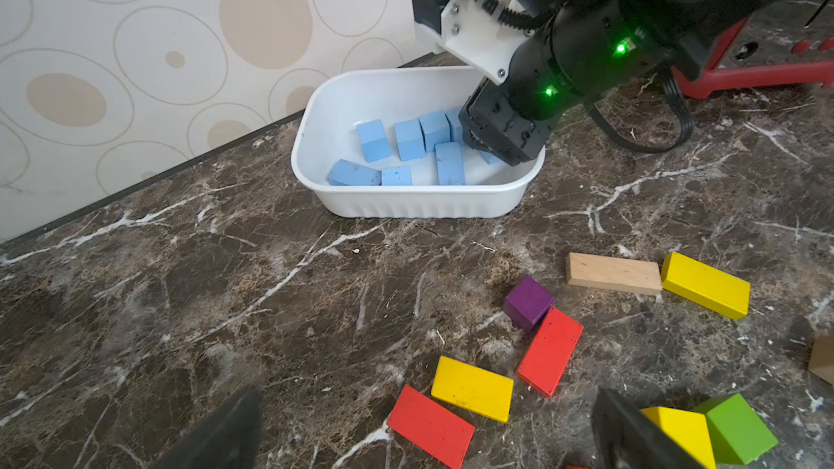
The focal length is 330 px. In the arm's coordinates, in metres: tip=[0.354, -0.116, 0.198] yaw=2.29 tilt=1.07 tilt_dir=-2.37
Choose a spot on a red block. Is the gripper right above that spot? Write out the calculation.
Red block: pixel (439, 432)
Where the gripper would land: (450, 435)
Error right in the picture ≈ -0.009 m
Error up in the picture ≈ 0.002 m
Picture right, in the arm's axes = (cos(yaw), sin(yaw)) = (cos(2.29), sin(2.29)) = (-0.659, 0.752)
Picture up, in the arm's axes = (-sin(yaw), cos(yaw)) = (-0.752, -0.659)
Move = error right * picture right + error up * picture up = -0.009 * (-0.659, 0.752) + 0.002 * (-0.752, -0.659) = (0.004, -0.008) m
Target = tip + move = (0.354, -0.116) + (0.004, -0.008) = (0.358, -0.124) m
Length of the move = sqrt(0.004^2 + (-0.008)^2) = 0.009 m
Lined up (within 0.02 m)? 0.009 < 0.02, so yes
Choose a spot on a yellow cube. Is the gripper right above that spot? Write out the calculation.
Yellow cube: pixel (469, 387)
Where the gripper would land: (450, 435)
Error right in the picture ≈ 0.015 m
Error up in the picture ≈ 0.029 m
Picture right, in the arm's axes = (cos(yaw), sin(yaw)) = (cos(2.29), sin(2.29)) = (-0.659, 0.752)
Picture up, in the arm's axes = (-sin(yaw), cos(yaw)) = (-0.752, -0.659)
Move = error right * picture right + error up * picture up = 0.015 * (-0.659, 0.752) + 0.029 * (-0.752, -0.659) = (-0.032, -0.008) m
Target = tip + move = (0.354, -0.116) + (-0.032, -0.008) = (0.322, -0.124) m
Length of the move = sqrt((-0.032)^2 + (-0.008)^2) = 0.033 m
Lined up (within 0.02 m)? 0.033 >= 0.02, so no
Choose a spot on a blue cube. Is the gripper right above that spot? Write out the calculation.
Blue cube: pixel (373, 140)
Where the gripper would land: (450, 435)
Error right in the picture ≈ -0.074 m
Error up in the picture ≈ 0.264 m
Picture right, in the arm's axes = (cos(yaw), sin(yaw)) = (cos(2.29), sin(2.29)) = (-0.659, 0.752)
Picture up, in the arm's axes = (-sin(yaw), cos(yaw)) = (-0.752, -0.659)
Move = error right * picture right + error up * picture up = -0.074 * (-0.659, 0.752) + 0.264 * (-0.752, -0.659) = (-0.150, -0.230) m
Target = tip + move = (0.354, -0.116) + (-0.150, -0.230) = (0.204, -0.346) m
Length of the move = sqrt((-0.150)^2 + (-0.230)^2) = 0.275 m
Lined up (within 0.02 m)? 0.275 >= 0.02, so no
